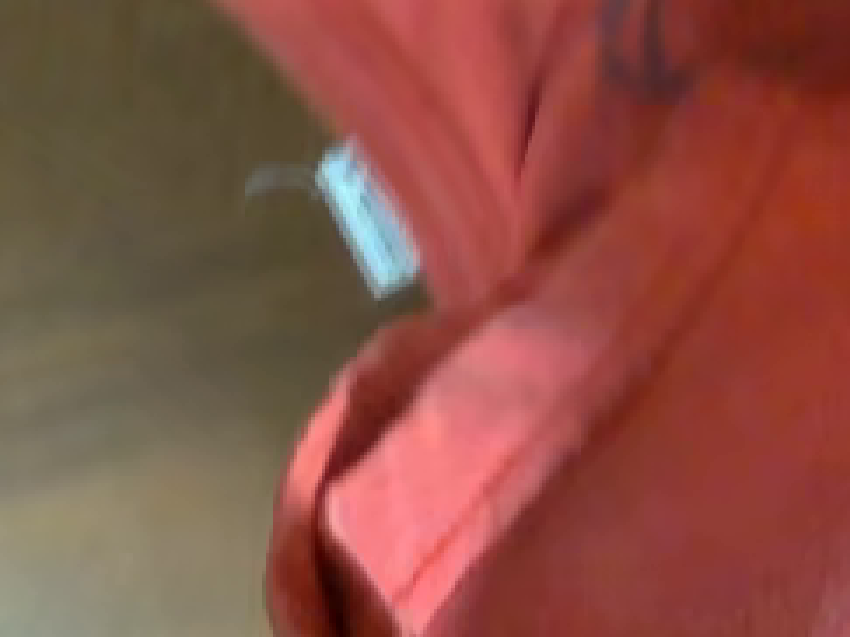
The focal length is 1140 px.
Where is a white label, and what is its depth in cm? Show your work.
Position in the image: (376, 236)
Edge pixels: (332, 153), (401, 286)
Size in pixels = √((401 - 332)² + (286 - 153)²) = 150 px
Actual size ≈ 3.4 cm
Depth = focal length × actual size / size in pixels = 1140 × 3.4 / 150 = 25.8 cm
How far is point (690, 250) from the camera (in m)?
0.230
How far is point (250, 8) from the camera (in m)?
0.245
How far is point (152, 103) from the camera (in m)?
0.248
